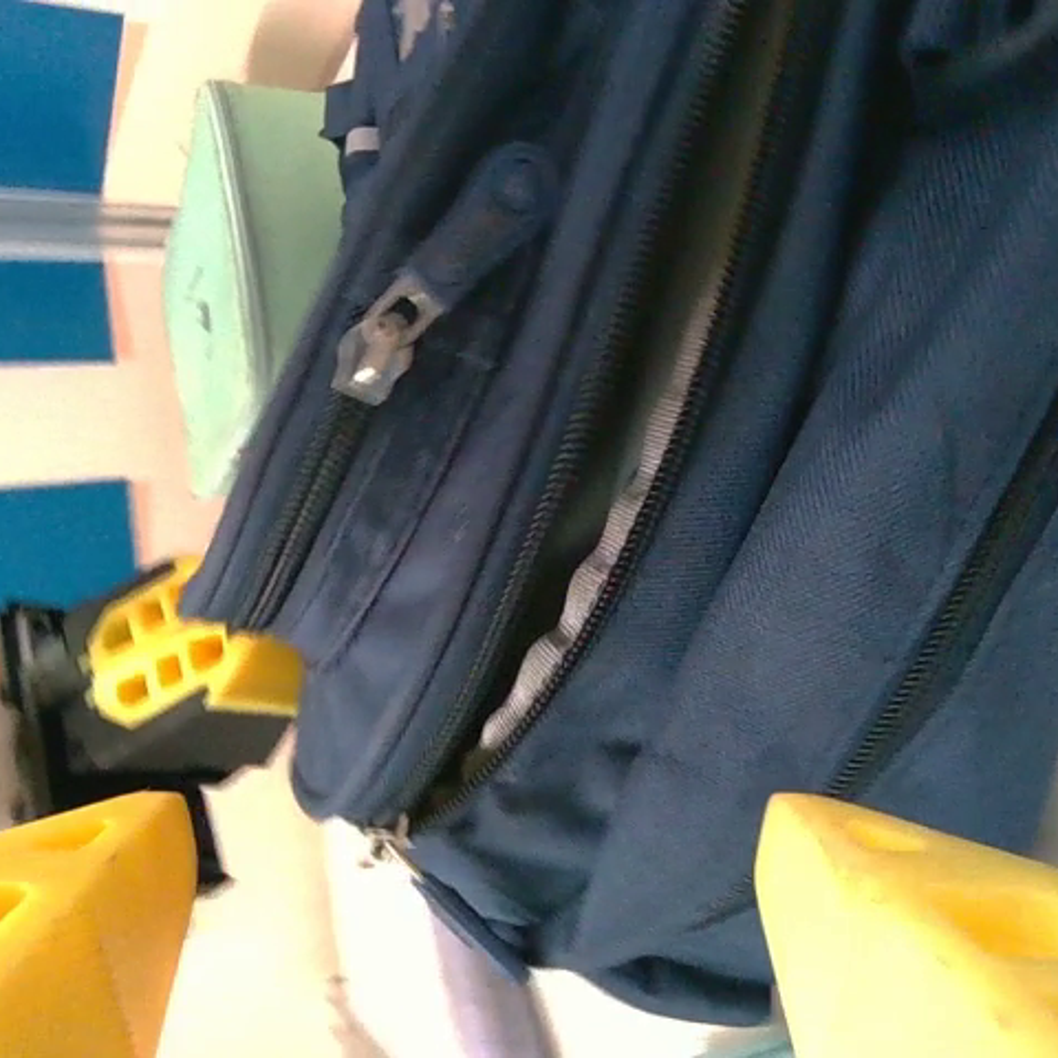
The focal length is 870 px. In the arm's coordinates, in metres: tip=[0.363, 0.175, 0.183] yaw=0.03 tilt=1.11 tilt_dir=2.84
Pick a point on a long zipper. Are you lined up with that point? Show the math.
Long zipper: pixel (1026, 508)
Spot straight below the gripper: (918, 720)
Offset right in the image ~ 0.010 m
Offset up in the image ~ 0.033 m
Image right, in the arm's axes = (cos(yaw), sin(yaw)) = (cos(0.03), sin(0.03)) = (1.000, 0.030)
Image up, in the arm's axes = (-sin(yaw), cos(yaw)) = (-0.030, 1.000)
Move = offset right * image right + offset up * image up = 0.010 * (1.000, 0.030) + 0.033 * (-0.030, 1.000) = (0.009, 0.033) m
Goal = tip + move = (0.363, 0.175) + (0.009, 0.033) = (0.372, 0.208) m
Length of the move = sqrt(0.009**2 + 0.033**2) = 0.034 m
Lined up (within 0.02 m)? 0.034 >= 0.02, so no
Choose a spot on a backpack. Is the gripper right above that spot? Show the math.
Backpack: pixel (697, 463)
Spot straight below the gripper: (918, 720)
Offset right in the image ~ -0.024 m
Offset up in the image ~ 0.037 m
Image right, in the arm's axes = (cos(yaw), sin(yaw)) = (cos(0.03), sin(0.03)) = (1.000, 0.030)
Image up, in the arm's axes = (-sin(yaw), cos(yaw)) = (-0.030, 1.000)
Move = offset right * image right + offset up * image up = -0.024 * (1.000, 0.030) + 0.037 * (-0.030, 1.000) = (-0.025, 0.036) m
Goal = tip + move = (0.363, 0.175) + (-0.025, 0.036) = (0.338, 0.211) m
Length of the move = sqrt((-0.025)**2 + 0.036**2) = 0.044 m
Lined up (within 0.02 m)? 0.044 >= 0.02, so no
